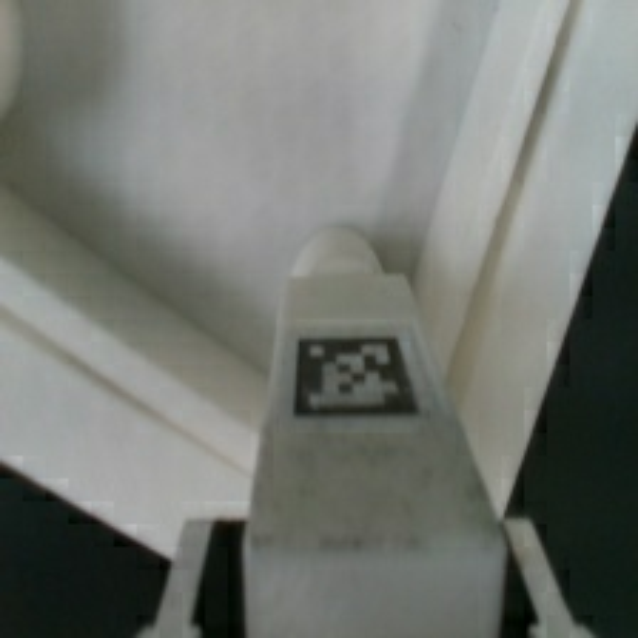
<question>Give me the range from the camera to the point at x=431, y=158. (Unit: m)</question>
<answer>0.141</answer>
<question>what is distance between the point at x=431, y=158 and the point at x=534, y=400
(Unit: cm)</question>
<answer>5.0</answer>
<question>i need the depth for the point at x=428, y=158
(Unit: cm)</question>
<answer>14.0</answer>
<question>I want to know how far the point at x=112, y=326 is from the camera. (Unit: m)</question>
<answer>0.118</answer>
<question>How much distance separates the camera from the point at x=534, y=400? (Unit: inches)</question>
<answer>4.8</answer>
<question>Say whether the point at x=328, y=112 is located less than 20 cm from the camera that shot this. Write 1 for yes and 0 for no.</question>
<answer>1</answer>
